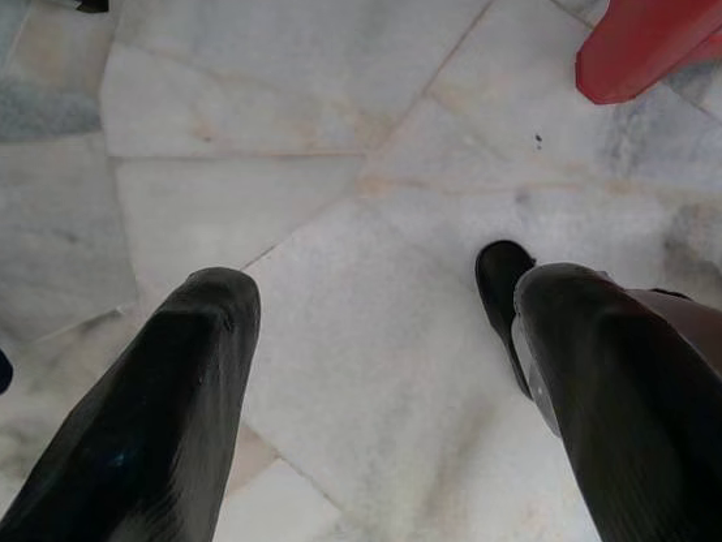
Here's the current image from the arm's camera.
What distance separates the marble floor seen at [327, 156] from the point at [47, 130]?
38.6 cm
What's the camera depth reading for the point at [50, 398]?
72.0 cm
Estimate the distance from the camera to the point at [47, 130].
70.0 cm
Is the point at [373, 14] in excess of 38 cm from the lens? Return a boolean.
true
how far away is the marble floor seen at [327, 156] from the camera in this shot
64.6 cm
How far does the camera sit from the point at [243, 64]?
65.4 cm
